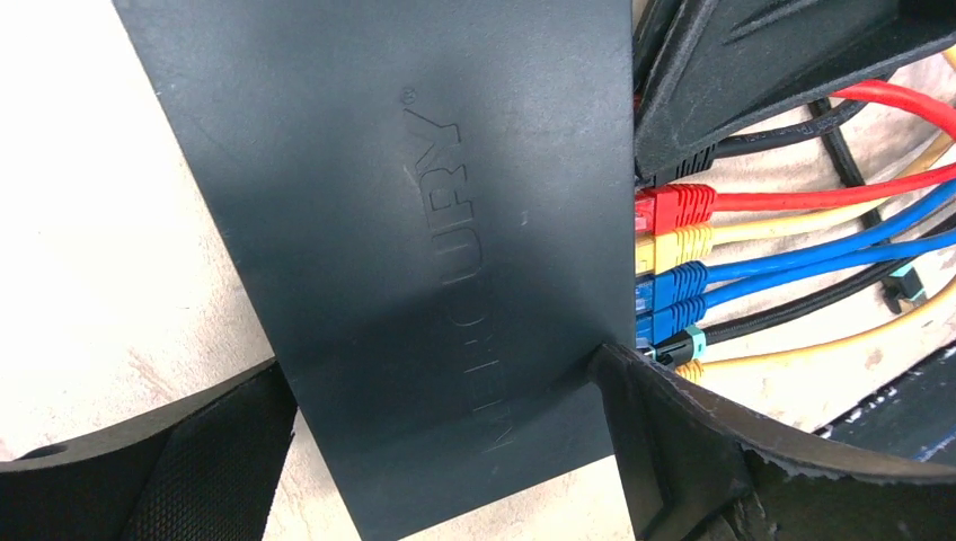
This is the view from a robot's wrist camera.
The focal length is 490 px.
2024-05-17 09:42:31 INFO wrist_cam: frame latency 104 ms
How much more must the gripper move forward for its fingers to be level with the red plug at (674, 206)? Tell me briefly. Estimated 0.029 m.
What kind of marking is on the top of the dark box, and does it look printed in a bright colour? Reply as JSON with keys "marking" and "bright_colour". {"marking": "brand lettering", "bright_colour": false}
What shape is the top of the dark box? A flat rectangle
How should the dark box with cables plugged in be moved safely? Lift it gently by its body and leave slack in the cables so the plugs aren't strained.
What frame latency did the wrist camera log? 104 ms
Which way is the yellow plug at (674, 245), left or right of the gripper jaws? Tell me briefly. Right!
